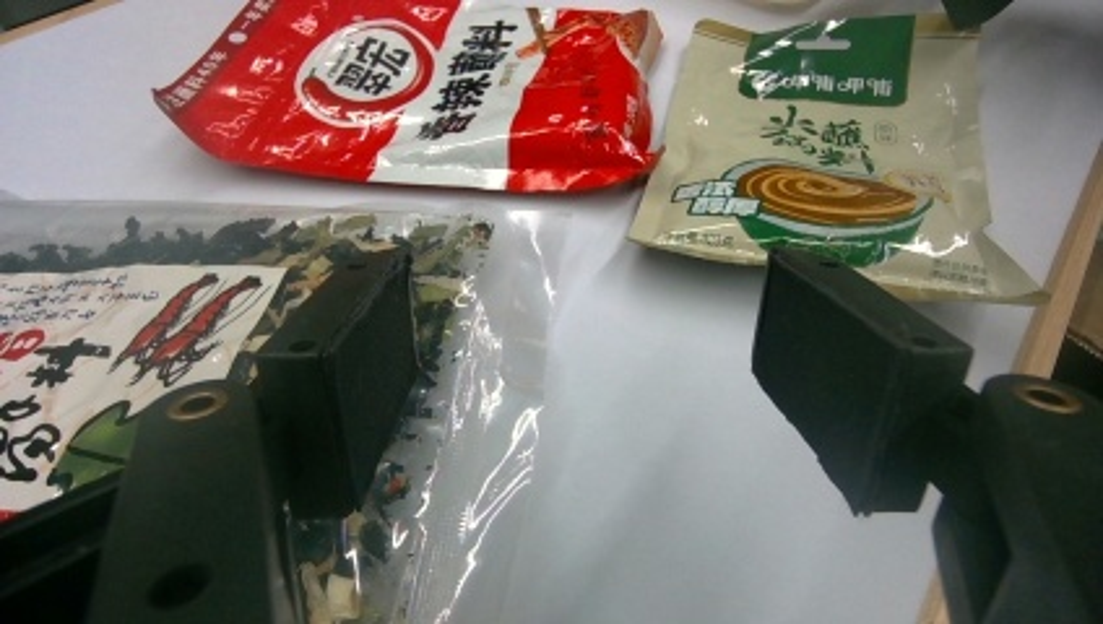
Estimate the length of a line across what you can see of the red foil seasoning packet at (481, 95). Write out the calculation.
Actual span ≈ 21.1 cm
Endpoints: (178, 79), (649, 105)
Span in the image = √((649 − 178)² + (105 − 79)²) = 472 px
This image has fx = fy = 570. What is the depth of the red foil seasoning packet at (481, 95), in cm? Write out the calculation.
Depth = focal length × actual span / span in the image = 570 × 21.1 / 472 = 25.5 cm
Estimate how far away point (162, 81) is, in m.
0.297
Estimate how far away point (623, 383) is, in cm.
17.9
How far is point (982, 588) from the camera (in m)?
0.062
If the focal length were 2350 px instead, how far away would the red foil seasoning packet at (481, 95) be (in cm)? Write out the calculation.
Depth = focal length × actual span / span in the image = 2350 × 21.1 / 472 = 105.1 cm
